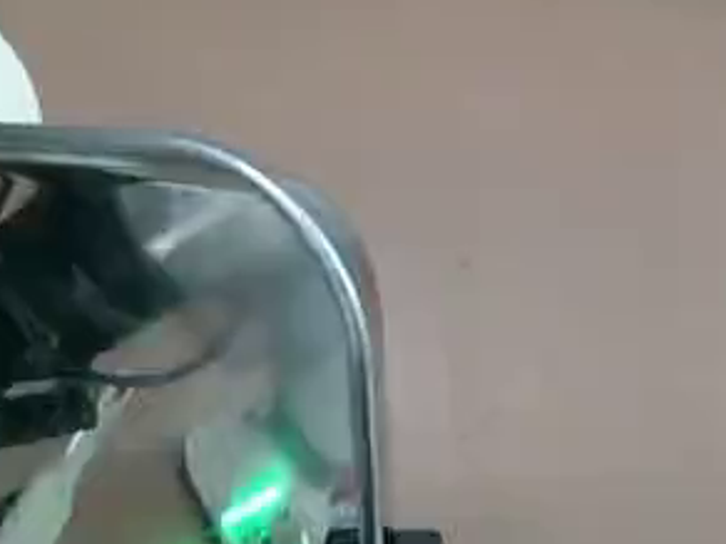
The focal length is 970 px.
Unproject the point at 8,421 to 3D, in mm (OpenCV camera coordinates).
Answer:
(-66, 28, 188)

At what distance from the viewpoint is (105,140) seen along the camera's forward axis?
134 millimetres

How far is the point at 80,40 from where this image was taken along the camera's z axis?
0.625 metres

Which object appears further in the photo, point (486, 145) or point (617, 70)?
point (617, 70)

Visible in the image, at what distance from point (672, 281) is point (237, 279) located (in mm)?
659

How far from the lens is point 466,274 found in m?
0.688

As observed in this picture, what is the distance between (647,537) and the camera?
0.683 m

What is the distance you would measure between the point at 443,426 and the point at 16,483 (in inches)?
18.63

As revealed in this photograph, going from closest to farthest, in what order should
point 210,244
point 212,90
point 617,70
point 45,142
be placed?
point 45,142 < point 210,244 < point 212,90 < point 617,70

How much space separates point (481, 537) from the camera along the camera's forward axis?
63.2 cm

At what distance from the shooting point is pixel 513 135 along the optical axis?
74.1 centimetres

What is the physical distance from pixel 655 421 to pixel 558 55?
305 millimetres

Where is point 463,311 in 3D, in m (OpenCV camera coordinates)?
(0.072, 0.028, 0.679)

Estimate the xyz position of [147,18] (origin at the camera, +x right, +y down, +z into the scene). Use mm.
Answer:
(-142, -169, 647)

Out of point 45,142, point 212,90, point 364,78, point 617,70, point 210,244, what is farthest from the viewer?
point 617,70

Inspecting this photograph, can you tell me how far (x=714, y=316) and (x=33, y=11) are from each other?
555mm

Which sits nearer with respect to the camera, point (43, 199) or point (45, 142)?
point (45, 142)

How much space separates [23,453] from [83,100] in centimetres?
46.1

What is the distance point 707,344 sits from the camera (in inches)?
29.82

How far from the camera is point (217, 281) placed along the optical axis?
0.162 meters

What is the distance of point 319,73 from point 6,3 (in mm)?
207

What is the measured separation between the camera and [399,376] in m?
0.644

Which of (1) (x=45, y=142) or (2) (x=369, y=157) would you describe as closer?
(1) (x=45, y=142)
